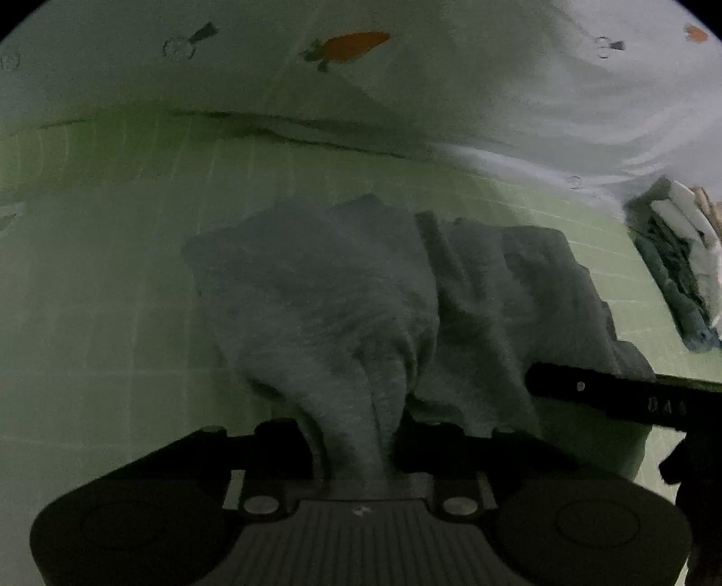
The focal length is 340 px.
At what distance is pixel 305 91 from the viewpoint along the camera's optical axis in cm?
26.2

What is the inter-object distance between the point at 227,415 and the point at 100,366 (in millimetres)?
100

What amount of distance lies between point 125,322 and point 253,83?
0.239m

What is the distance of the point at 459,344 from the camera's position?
0.600 ft

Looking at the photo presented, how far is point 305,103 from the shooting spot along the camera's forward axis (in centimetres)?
27.8

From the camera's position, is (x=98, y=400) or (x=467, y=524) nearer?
(x=467, y=524)

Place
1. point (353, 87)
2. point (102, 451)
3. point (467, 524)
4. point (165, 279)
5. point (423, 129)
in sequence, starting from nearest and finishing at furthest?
1. point (467, 524)
2. point (102, 451)
3. point (165, 279)
4. point (353, 87)
5. point (423, 129)

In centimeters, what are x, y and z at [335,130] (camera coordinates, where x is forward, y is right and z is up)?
(31.5, -2.5, 20.7)

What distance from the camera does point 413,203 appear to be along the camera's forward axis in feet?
1.043

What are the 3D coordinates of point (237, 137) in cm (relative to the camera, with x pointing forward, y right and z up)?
(31.3, -13.6, 20.7)

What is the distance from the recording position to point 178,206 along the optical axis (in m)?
0.253

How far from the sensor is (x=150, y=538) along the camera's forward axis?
42 mm

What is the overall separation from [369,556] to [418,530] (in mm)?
11

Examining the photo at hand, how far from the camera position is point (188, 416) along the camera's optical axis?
0.582 ft

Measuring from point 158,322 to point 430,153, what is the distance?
0.338 metres

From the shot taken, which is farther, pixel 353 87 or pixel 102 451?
pixel 353 87

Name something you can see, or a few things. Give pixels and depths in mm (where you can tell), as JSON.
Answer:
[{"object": "green grid mat", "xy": [99, 279], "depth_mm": 202}, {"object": "grey garment", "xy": [343, 288]}]

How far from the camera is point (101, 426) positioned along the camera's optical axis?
15.6 cm
